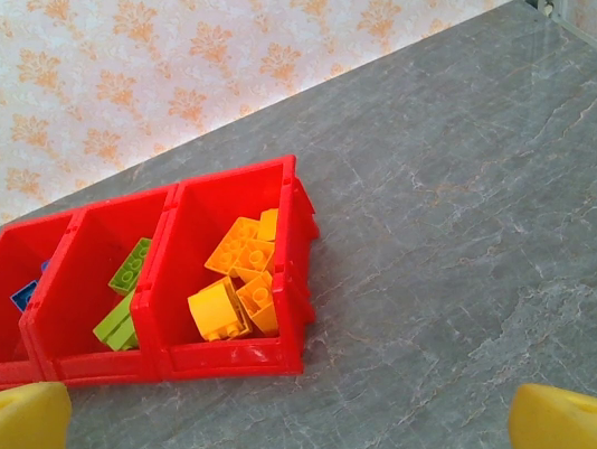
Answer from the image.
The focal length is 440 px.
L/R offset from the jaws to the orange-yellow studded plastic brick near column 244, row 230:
Left: 1.7 inches
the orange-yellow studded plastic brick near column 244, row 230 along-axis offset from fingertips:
12.4 inches
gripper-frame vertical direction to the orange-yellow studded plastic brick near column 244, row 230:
Down
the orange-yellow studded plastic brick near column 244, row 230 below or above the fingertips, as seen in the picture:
Above
